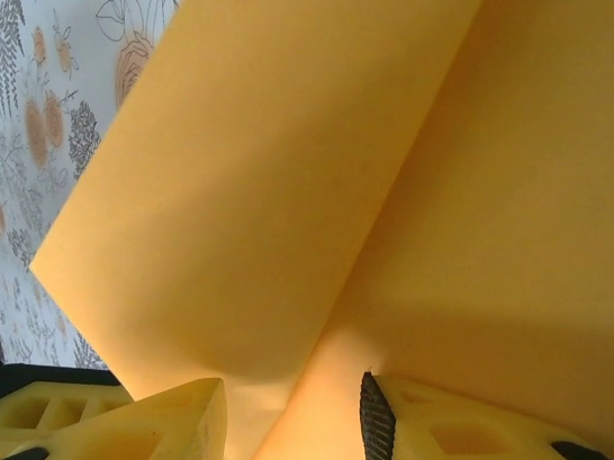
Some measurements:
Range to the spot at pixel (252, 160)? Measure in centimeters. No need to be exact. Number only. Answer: 8
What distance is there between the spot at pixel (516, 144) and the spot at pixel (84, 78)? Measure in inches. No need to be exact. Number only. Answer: 7
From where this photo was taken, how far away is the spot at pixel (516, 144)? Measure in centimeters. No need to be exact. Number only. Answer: 7
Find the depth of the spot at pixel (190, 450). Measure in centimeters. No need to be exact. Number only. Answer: 6
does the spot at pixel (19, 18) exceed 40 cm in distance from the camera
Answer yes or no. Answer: No.
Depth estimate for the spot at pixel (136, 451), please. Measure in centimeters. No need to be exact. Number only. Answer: 7
